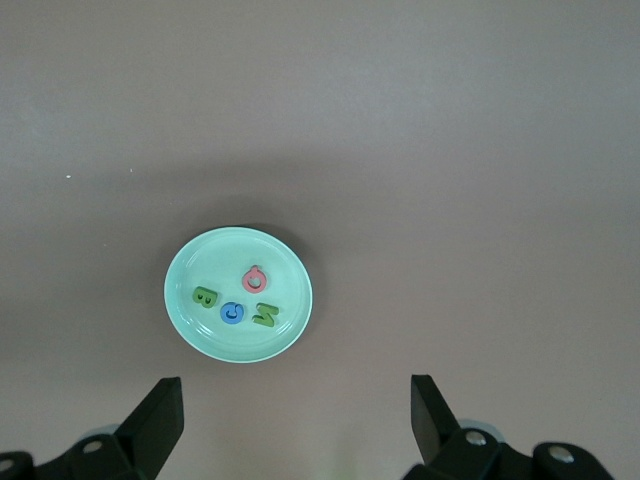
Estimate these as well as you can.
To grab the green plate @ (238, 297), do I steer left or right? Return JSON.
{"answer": "left"}
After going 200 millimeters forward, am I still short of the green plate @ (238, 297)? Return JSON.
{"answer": true}
